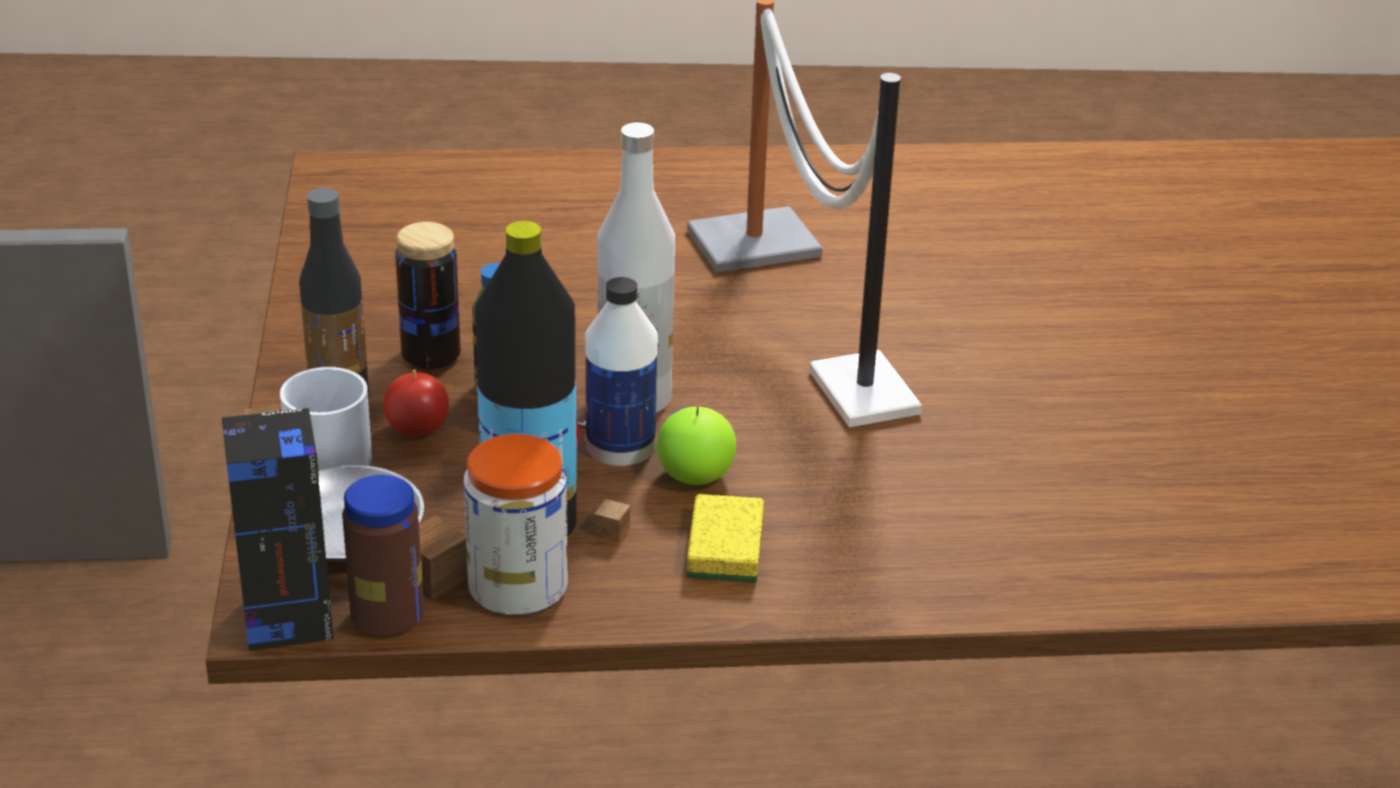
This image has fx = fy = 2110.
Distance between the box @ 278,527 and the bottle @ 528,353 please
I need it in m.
0.26
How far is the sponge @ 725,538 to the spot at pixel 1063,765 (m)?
1.26
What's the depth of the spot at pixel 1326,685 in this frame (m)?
3.16
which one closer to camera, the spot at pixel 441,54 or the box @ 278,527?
box @ 278,527
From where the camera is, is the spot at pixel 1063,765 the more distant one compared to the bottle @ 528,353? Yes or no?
Yes
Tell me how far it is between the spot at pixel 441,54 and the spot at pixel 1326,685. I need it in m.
2.64
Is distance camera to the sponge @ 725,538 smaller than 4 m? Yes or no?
Yes
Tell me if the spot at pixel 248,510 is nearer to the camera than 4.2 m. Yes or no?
Yes
